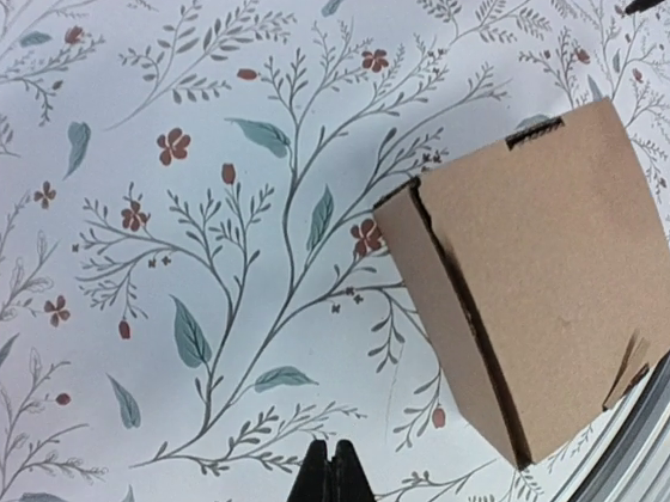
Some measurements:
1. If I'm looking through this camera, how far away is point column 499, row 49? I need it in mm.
197 millimetres.
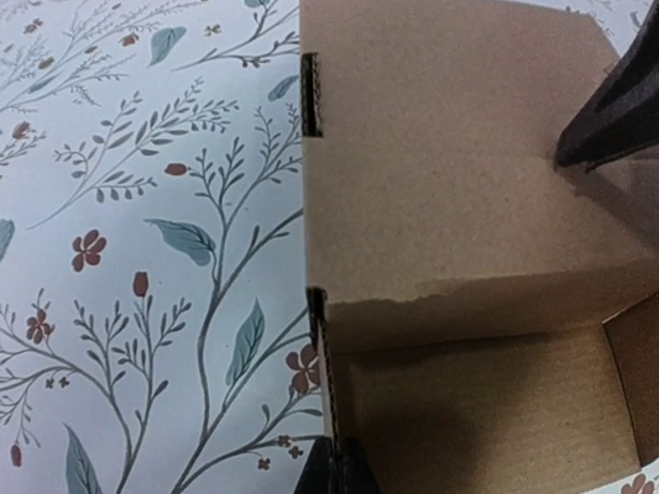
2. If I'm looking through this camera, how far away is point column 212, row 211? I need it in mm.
153 millimetres.
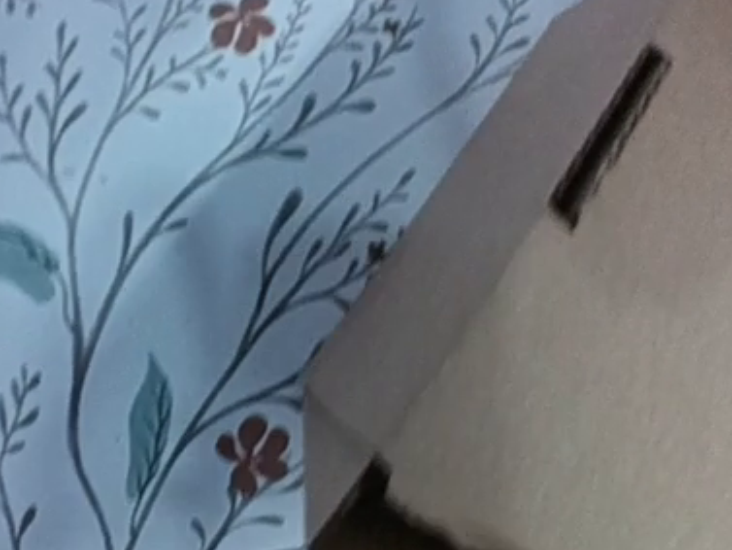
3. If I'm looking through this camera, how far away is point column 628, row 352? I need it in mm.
79 millimetres.
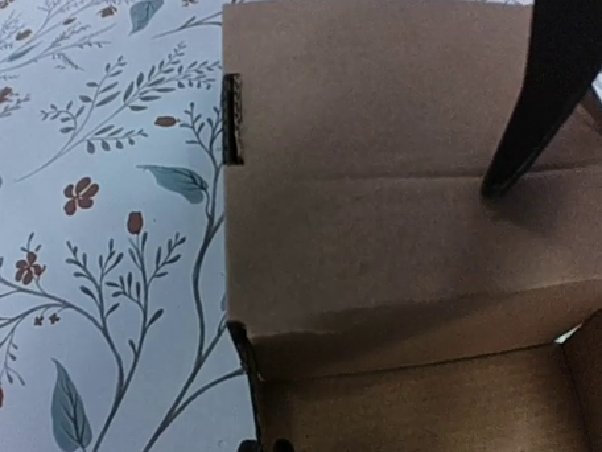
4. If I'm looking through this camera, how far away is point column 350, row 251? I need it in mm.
88 millimetres.
